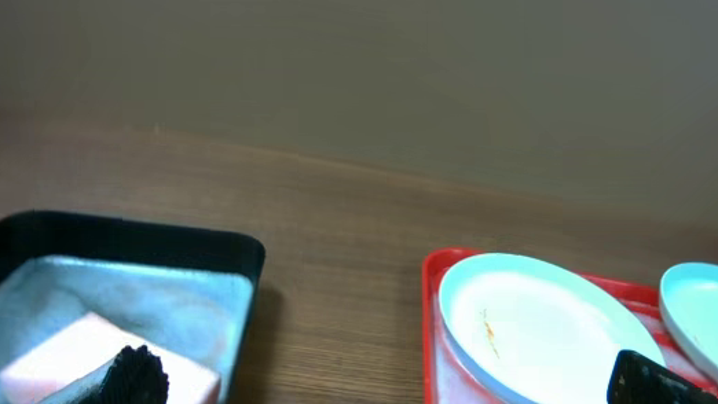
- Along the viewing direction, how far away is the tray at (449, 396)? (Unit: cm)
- About 29.7 centimeters
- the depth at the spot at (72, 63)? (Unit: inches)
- About 22.8 inches
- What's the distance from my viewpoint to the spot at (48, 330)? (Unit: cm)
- About 29.6 centimeters
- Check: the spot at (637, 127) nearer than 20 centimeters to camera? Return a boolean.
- False
